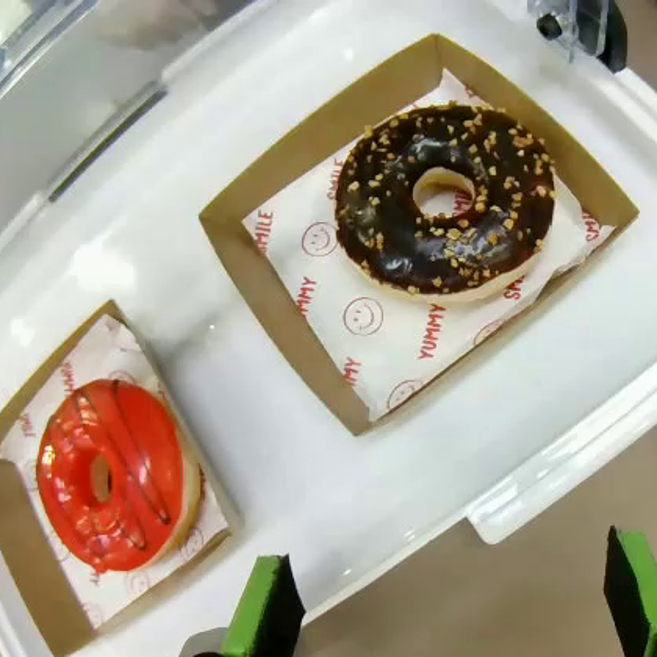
<question>If the screen darkens row by row starting at the top, which of the red donut located at <118, 477> or the chocolate donut located at <462, 257> goes dark first?</question>
<answer>the chocolate donut</answer>
<question>Sweeping the gripper from the image's right edge toward its left edge, which object does it meet first, the chocolate donut located at <462, 257> or the red donut located at <118, 477>?</question>
<answer>the chocolate donut</answer>
<question>If the red donut located at <118, 477> had been mistakenly moved to exactly where the chocolate donut located at <462, 257> is, which way would it need to go back in the image, left or right?</question>
<answer>left</answer>
